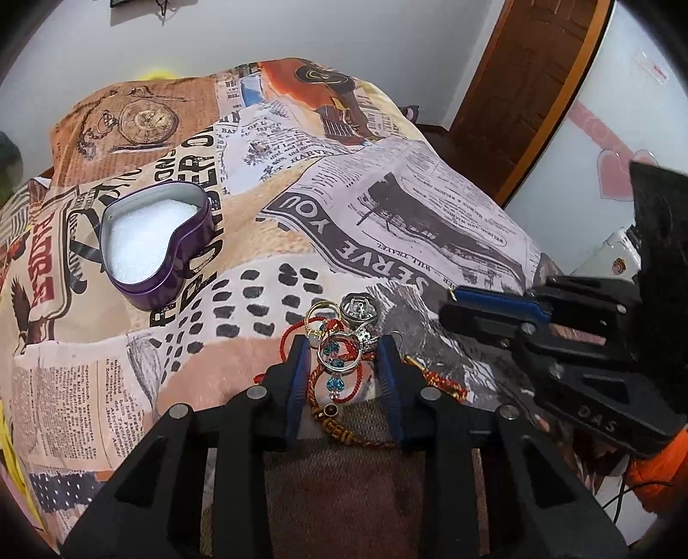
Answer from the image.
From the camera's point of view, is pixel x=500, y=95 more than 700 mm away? Yes.
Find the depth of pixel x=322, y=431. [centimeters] 9.9
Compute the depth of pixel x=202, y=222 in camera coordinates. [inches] 7.0
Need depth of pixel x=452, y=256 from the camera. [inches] 8.0
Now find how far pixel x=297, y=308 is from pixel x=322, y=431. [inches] 2.6
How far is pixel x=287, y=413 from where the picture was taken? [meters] 0.073
